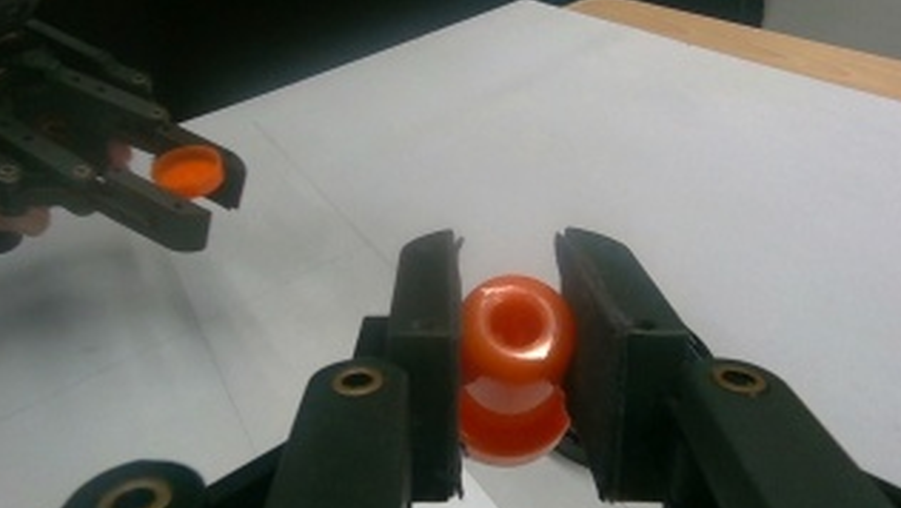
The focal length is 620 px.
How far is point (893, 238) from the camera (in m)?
0.268
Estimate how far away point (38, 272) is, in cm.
34.6
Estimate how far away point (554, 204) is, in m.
0.326
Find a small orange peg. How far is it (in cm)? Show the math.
Pixel: (189, 169)
Opposite edges: (152, 172), (223, 172)
Span in pixels = 223 - 152 = 71 px
Real span ≈ 2.7 cm
Depth = focal length × real span / span in pixels = 620 × 2.7 / 71 = 23.6 cm
